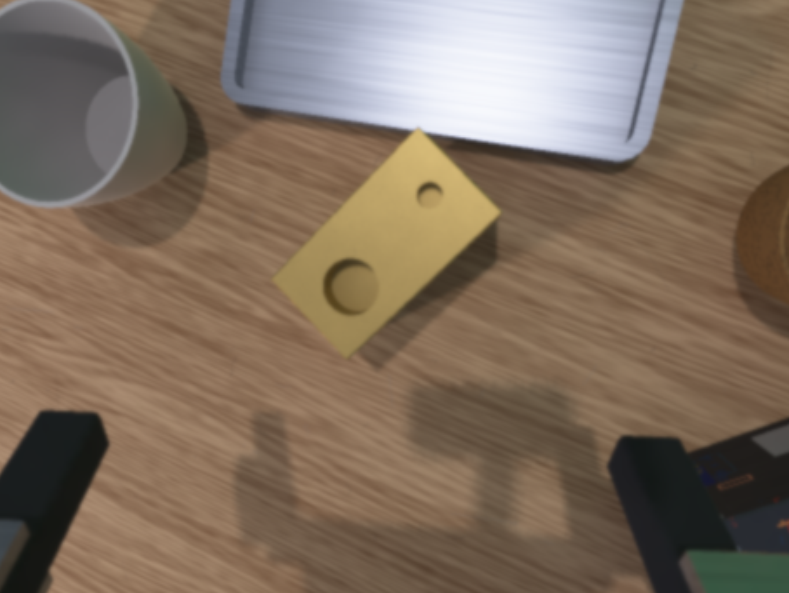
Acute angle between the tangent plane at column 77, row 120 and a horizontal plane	69 degrees
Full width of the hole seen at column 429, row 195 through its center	8 millimetres
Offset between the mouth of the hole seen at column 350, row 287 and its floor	11 millimetres
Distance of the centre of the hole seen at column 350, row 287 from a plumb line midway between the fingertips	31 millimetres
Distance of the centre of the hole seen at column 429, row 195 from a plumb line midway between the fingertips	57 millimetres
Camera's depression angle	80 degrees
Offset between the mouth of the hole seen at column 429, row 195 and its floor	6 millimetres
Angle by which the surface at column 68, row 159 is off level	73 degrees
